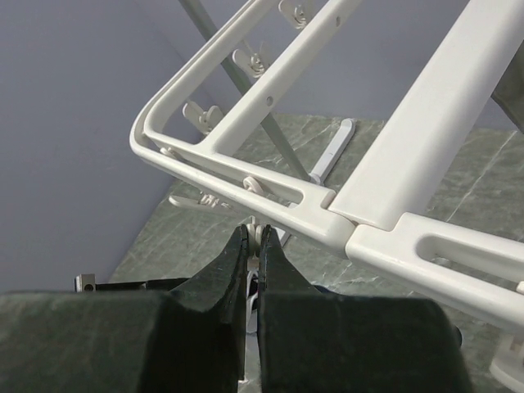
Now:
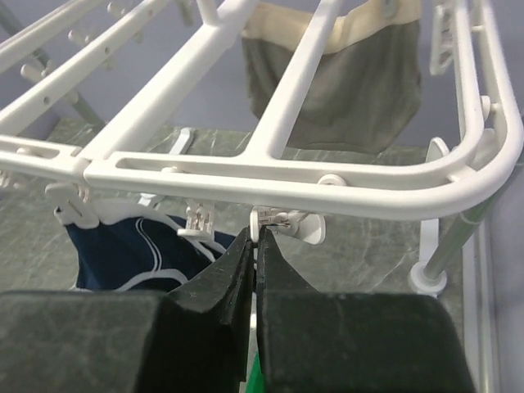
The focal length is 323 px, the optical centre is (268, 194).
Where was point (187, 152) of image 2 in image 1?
[346, 148]
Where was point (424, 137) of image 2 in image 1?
out of view
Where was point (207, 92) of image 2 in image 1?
[380, 76]
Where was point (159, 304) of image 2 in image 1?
on the gripper
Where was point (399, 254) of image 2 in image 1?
out of view
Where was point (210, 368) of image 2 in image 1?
on the gripper
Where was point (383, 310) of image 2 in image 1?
on the gripper
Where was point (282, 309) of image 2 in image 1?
on the gripper
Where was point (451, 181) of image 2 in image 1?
out of view
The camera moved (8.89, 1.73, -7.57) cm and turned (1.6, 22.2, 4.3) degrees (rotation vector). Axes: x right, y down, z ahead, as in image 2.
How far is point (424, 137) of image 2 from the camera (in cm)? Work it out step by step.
Same point in image 1: out of view, so can't triangulate
Estimated depth: about 67.8 cm
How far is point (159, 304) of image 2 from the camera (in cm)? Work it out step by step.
Same point in image 1: it moves with the camera, so can't triangulate
Estimated depth: about 3.5 cm
